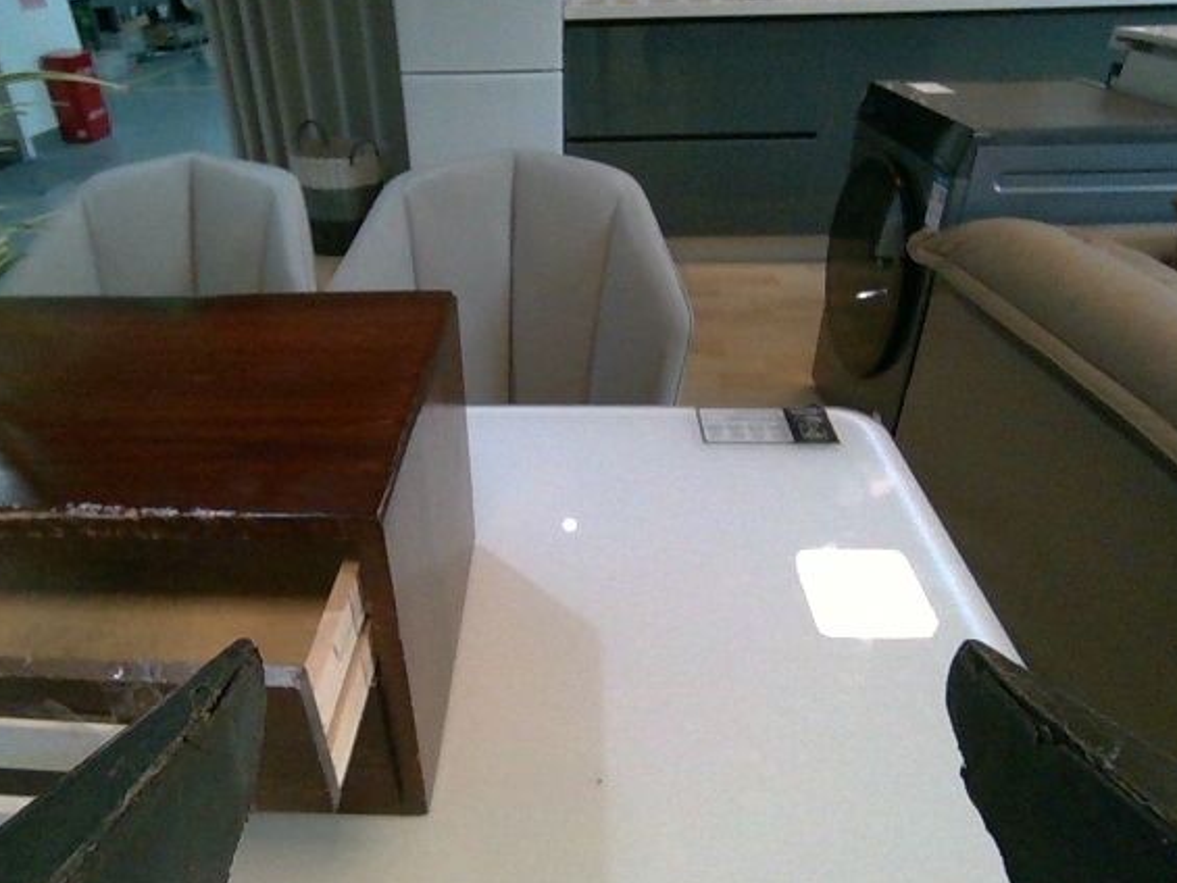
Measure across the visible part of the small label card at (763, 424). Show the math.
Actual size ~ 13.2 cm
Edges: (700, 424), (830, 424)
Apparent size = 830 - 700 = 130 px
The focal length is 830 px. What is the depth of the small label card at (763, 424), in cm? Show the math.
Distance from the camera = focal length * actual size / apparent size = 830 * 13.2 / 130 = 84.3 cm
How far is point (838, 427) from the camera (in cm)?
84.2
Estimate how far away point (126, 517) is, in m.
0.350
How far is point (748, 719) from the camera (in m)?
0.533
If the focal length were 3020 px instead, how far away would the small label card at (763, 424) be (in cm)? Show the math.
Distance from the camera = focal length * actual size / apparent size = 3020 * 13.2 / 130 = 306.6 cm
